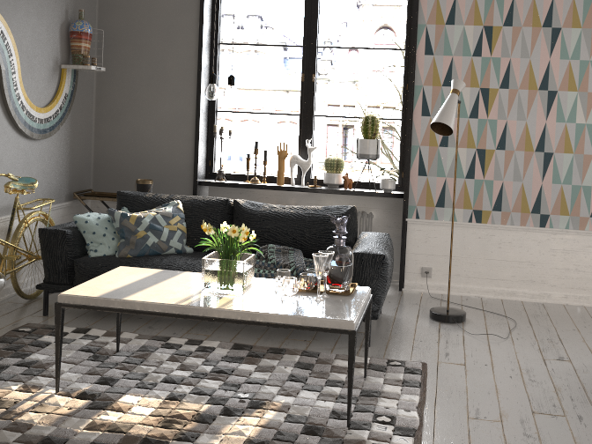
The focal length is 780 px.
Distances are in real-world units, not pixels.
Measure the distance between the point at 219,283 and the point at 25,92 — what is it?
2.63 m

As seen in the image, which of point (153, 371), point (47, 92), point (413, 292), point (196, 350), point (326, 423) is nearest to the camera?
point (326, 423)

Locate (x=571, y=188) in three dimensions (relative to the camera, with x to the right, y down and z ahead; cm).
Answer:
(217, -27, 610)

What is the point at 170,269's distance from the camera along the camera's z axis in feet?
16.7

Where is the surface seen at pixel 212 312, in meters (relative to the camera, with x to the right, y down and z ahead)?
(-0.38, 0.41, 3.67)

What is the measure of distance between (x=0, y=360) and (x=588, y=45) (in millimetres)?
4687

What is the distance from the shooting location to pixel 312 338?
16.5 feet

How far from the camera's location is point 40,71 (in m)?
5.87

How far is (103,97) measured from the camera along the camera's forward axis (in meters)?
6.76

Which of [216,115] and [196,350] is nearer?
[196,350]

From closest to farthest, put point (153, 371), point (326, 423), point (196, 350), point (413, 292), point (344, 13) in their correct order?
point (326, 423) → point (153, 371) → point (196, 350) → point (413, 292) → point (344, 13)

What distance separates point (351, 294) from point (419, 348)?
107 centimetres

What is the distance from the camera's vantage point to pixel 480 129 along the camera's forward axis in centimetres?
617

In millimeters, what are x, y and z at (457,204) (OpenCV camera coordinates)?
(1308, -140, 6290)

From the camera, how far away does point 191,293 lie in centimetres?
392

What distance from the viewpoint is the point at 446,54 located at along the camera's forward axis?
242 inches

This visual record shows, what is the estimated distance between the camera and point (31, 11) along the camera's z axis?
5.66 metres

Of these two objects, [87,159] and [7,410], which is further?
[87,159]

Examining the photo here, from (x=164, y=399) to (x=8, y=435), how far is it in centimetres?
75

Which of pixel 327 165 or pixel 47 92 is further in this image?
pixel 327 165

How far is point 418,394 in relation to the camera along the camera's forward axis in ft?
13.3

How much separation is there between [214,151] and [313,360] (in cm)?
283

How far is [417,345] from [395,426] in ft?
4.45
